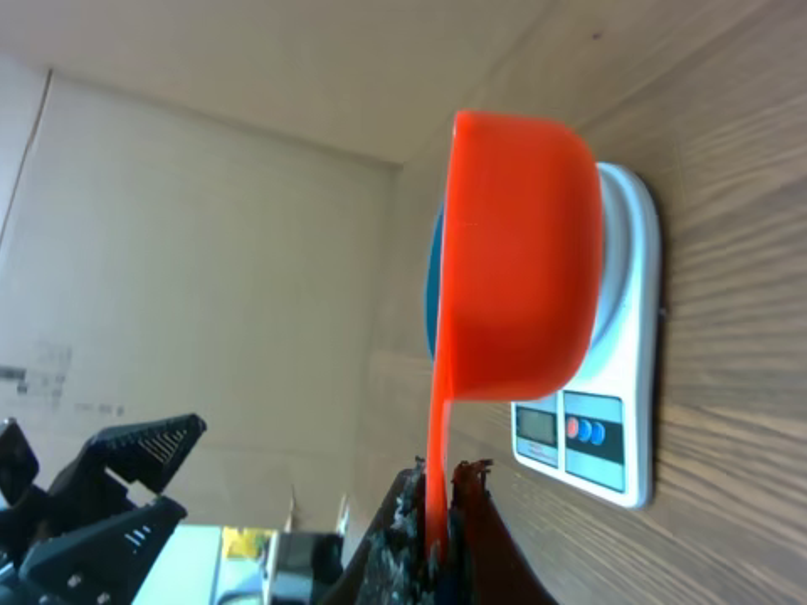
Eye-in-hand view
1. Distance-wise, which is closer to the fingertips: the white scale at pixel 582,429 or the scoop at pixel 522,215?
the scoop
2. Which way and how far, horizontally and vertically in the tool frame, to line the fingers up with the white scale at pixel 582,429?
right: 8.1 cm, down: 15.0 cm
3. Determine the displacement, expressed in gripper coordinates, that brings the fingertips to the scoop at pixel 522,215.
right: 1.2 cm, up: 4.5 cm, forward: 2.0 cm
